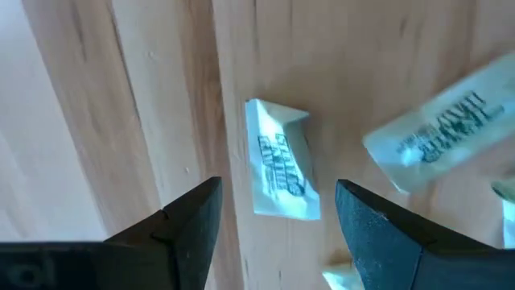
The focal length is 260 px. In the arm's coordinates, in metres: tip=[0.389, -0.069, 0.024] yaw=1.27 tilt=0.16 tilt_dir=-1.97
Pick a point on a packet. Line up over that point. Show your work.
Packet: pixel (285, 196)
Where the gripper would land: (285, 182)
Offset right in the picture: about 0.000 m
Offset up in the picture: about -0.008 m
Picture right, in the arm's axes = (cos(yaw), sin(yaw)) = (cos(1.27), sin(1.27)) = (0.296, 0.955)
Picture up, in the arm's axes = (-sin(yaw), cos(yaw)) = (-0.955, 0.296)
Move = offset right * picture right + offset up * picture up = 0.000 * (0.296, 0.955) + (-0.008) * (-0.955, 0.296) = (0.008, -0.002) m
Goal = tip + move = (0.389, -0.069) + (0.008, -0.002) = (0.397, -0.071) m
Length of the move = sqrt(0.008^2 + (-0.002)^2) = 0.008 m
Lined up before the move (within 0.02 m)? 0.008 < 0.02, so yes
